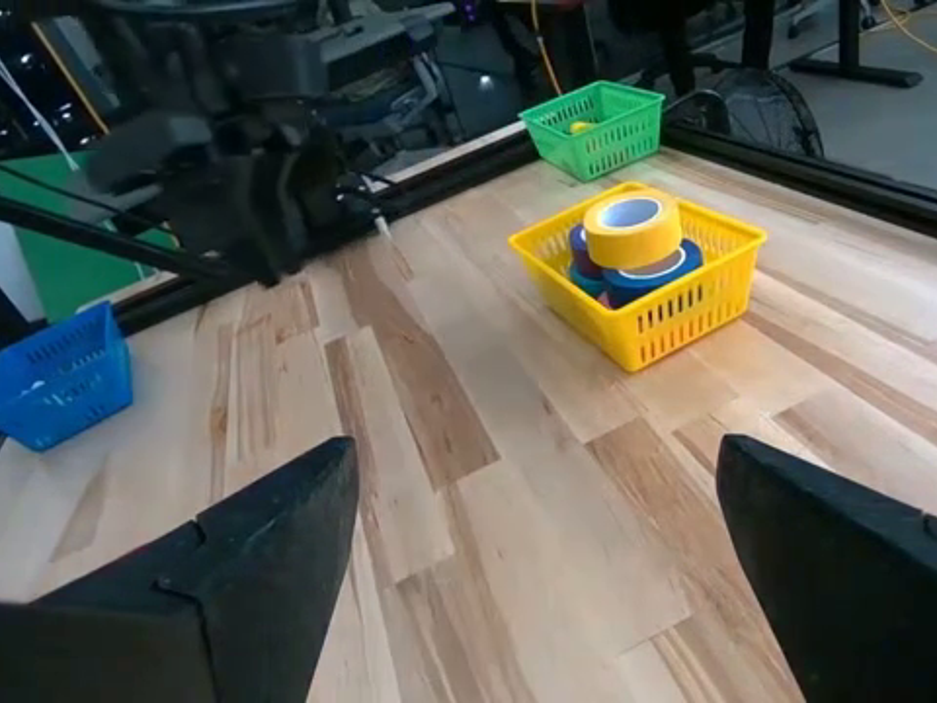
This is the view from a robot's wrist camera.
1. Pulling the blue basket @ (61, 381) to centre it in the picture: is the trailing edge its left or right side? Return JSON.
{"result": "left"}
2. Sorting detections by x ascending, would the blue basket @ (61, 381) come after or before an object sitting exactly at the image centre? Return JSON.
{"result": "before"}
